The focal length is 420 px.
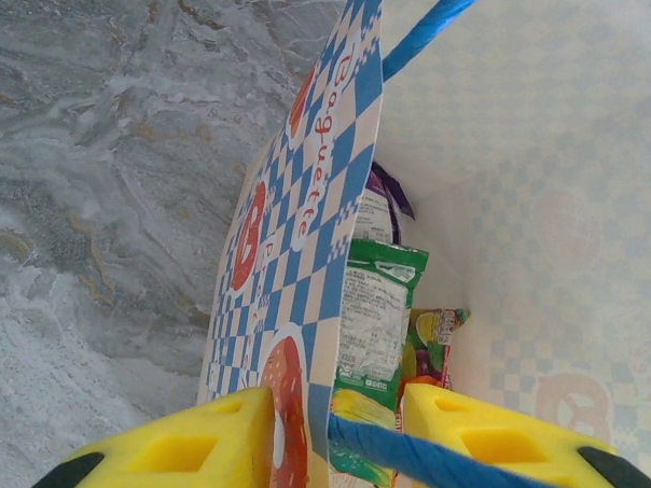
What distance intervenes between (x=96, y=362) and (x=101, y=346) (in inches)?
0.44

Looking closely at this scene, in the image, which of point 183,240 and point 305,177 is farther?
point 183,240

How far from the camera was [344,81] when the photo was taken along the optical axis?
0.351 feet

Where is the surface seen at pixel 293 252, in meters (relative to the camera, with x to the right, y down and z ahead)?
(-0.009, 0.002, 0.116)

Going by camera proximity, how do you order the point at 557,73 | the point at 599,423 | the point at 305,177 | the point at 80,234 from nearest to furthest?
the point at 305,177, the point at 557,73, the point at 599,423, the point at 80,234

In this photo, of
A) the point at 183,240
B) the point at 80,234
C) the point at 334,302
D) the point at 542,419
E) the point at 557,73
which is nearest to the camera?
the point at 334,302

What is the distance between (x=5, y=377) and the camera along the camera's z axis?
0.27 metres

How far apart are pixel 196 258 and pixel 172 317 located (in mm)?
49

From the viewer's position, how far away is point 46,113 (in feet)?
1.02

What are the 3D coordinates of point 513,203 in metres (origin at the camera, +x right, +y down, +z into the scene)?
(0.132, -0.029, 0.293)

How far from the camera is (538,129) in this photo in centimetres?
25.3

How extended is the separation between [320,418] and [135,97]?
13.42 inches

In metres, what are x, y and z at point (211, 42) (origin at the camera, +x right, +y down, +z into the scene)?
(-0.102, -0.181, 0.381)

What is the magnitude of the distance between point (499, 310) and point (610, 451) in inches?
10.54

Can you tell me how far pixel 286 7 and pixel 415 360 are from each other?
359 millimetres

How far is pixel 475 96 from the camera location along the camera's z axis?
0.24 m

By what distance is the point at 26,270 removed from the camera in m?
0.28

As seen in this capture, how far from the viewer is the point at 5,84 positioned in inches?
11.97

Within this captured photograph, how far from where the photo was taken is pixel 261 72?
0.40m

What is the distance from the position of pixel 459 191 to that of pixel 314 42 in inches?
8.66

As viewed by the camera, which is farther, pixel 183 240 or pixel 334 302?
pixel 183 240

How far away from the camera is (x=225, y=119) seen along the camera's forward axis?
370 mm

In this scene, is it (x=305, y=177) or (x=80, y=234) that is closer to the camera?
(x=305, y=177)
